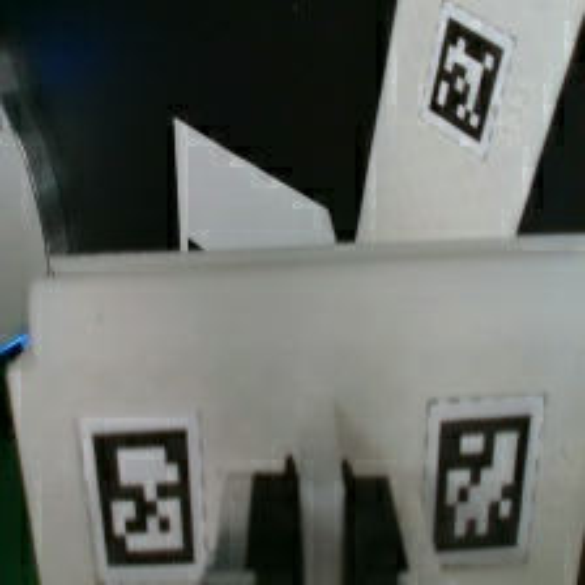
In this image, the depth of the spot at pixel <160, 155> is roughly 30.4 centimetres.
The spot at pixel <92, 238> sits 38.2 centimetres from the camera.
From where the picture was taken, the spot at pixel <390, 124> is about 16.9 centimetres away.
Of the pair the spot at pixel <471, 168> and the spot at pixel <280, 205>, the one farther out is the spot at pixel <280, 205>.
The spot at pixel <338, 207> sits 23.0 centimetres from the camera.
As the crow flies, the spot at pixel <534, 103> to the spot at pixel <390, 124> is 5.1 centimetres.
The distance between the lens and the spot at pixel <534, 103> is 14.0 centimetres.
